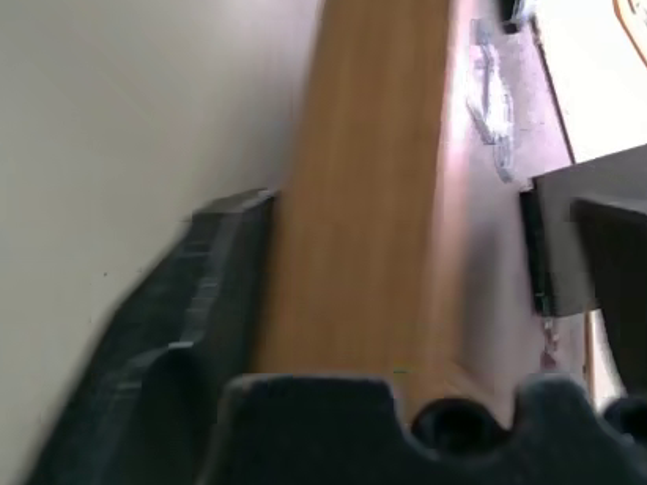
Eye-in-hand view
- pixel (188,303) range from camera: 7.3 cm
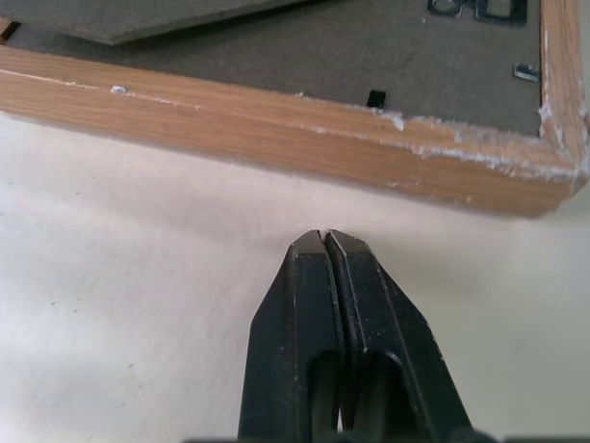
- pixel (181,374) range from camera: 9.6 cm
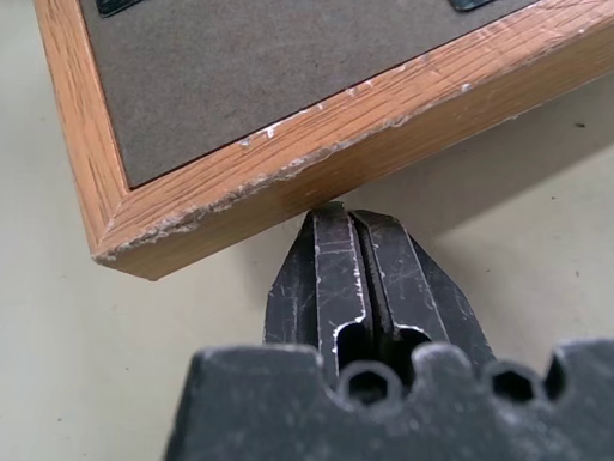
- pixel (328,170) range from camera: 8.7 cm
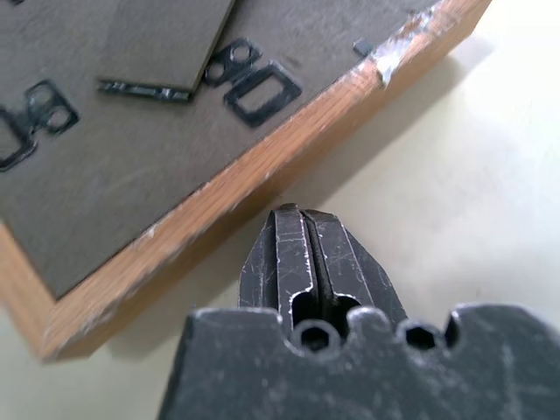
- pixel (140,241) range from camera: 8.7 cm
